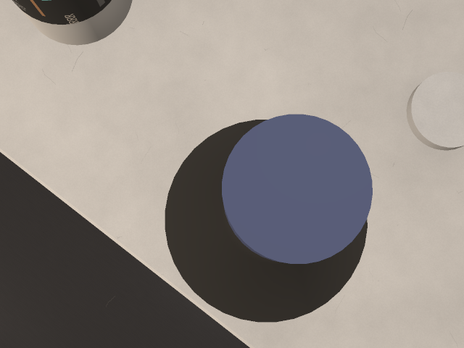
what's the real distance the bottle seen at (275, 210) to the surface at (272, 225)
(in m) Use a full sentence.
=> The vector from the bottle seen at (275, 210) to the surface at (272, 225) has a length of 0.003 m.
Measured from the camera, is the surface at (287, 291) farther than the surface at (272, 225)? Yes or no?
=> Yes.
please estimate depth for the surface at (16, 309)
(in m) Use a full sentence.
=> The surface at (16, 309) sits 1.085 m from the camera.
